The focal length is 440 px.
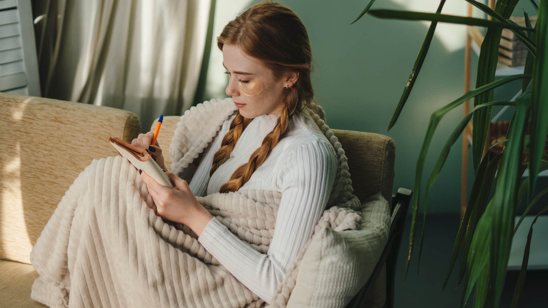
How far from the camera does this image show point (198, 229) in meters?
1.04

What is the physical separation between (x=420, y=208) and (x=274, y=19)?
1.63 m

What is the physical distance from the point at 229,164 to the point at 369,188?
41 cm

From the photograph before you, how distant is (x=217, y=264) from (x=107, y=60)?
4.02ft

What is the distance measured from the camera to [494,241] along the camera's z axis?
2.12ft

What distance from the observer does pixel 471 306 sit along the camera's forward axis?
1863 millimetres

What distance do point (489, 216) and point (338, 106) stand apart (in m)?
1.55

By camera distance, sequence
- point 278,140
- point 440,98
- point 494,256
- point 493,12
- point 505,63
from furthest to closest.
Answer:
point 440,98
point 505,63
point 278,140
point 493,12
point 494,256

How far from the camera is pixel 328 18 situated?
212 centimetres

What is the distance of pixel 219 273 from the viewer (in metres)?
1.04

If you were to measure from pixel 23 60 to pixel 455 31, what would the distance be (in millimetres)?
1948

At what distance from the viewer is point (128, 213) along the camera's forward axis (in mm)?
1017

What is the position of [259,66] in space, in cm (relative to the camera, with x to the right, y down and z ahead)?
(-4, -22, 111)

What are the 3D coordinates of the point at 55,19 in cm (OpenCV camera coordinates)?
(-93, -57, 189)

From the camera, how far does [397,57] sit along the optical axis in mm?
2182

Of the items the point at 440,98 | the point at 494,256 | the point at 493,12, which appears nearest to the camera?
the point at 494,256

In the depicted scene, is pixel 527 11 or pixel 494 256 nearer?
pixel 494 256

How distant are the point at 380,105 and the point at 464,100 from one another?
1.58m

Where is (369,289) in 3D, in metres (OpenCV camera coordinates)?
(0.24, 0.35, 1.12)

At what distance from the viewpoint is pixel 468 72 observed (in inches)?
82.1

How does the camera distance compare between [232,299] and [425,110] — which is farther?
[425,110]

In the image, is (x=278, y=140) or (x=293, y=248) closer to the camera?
(x=293, y=248)

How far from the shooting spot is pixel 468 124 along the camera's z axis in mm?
2125
